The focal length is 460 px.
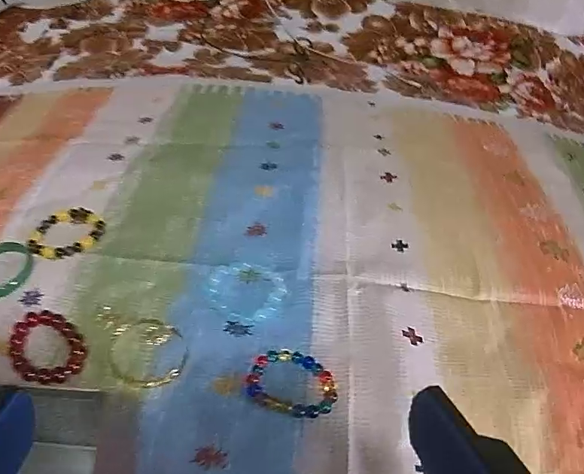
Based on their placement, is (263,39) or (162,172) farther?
(263,39)

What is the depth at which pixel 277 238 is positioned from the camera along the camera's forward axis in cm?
45.1

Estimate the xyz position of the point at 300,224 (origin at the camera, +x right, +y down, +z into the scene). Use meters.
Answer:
(0.009, -0.013, 0.468)

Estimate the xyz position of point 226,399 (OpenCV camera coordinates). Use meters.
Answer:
(-0.045, 0.116, 0.312)

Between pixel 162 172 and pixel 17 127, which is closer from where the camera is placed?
pixel 162 172

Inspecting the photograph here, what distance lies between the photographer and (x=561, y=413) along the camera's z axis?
31.2cm

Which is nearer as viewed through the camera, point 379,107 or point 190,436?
point 190,436

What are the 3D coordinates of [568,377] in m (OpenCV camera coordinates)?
(0.248, 0.116, 0.341)

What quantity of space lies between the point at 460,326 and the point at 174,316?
0.25 metres

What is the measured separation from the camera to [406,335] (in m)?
0.37

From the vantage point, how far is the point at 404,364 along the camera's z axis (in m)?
0.34

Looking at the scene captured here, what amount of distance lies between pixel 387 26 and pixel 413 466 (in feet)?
2.92

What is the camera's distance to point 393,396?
321 mm

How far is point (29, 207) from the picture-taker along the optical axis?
1.544 ft

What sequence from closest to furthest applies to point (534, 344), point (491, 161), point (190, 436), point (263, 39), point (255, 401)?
point (190, 436) → point (255, 401) → point (534, 344) → point (491, 161) → point (263, 39)

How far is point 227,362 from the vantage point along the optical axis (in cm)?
33.8

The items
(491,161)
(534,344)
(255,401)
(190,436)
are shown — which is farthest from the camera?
(491,161)

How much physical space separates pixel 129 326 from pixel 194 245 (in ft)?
0.36

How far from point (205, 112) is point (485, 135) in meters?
0.43

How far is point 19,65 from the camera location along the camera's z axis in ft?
2.71

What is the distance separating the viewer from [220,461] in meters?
0.27

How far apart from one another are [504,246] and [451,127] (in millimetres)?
277

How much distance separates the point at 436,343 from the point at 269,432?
0.16m
